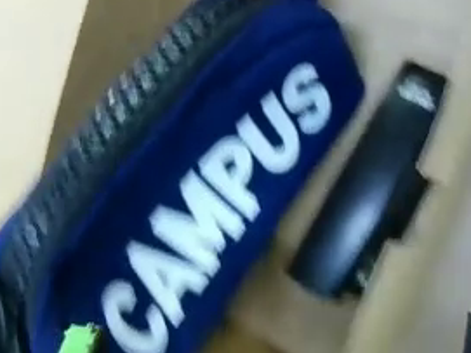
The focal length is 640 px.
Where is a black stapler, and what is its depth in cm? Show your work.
Position in the image: (378, 192)
Endpoints: (320, 294), (442, 77)
Size in pixels = sqrt((442 - 320)**2 + (294 - 77)**2) = 249 px
Actual size ~ 10.5 cm
Depth = focal length * actual size / size in pixels = 640 * 10.5 / 249 = 27.0 cm
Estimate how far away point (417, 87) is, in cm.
25.3
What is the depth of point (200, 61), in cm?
23.8
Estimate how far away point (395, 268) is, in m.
0.232
